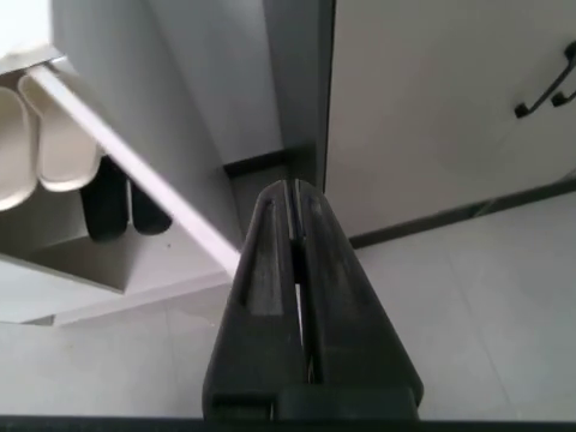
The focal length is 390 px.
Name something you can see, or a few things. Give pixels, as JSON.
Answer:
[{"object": "open door", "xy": [141, 168]}]

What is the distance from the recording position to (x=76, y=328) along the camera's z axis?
78.8 cm

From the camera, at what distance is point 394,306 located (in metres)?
0.848

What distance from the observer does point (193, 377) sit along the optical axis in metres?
0.783

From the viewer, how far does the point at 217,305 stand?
0.818 m

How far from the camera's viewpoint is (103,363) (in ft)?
2.525
